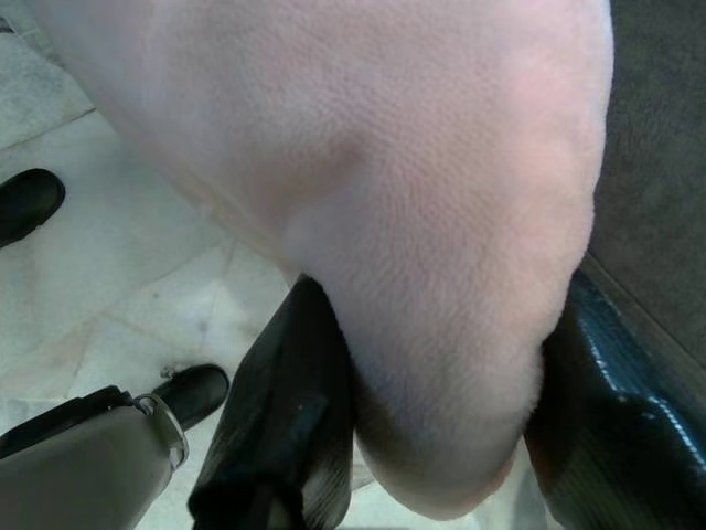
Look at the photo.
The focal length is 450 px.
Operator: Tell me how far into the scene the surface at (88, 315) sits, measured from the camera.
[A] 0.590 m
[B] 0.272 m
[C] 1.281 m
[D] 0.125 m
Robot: A
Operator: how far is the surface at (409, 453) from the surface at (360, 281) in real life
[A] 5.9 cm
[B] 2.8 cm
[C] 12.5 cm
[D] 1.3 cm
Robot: B
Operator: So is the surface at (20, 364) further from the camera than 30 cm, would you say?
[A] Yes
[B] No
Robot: A
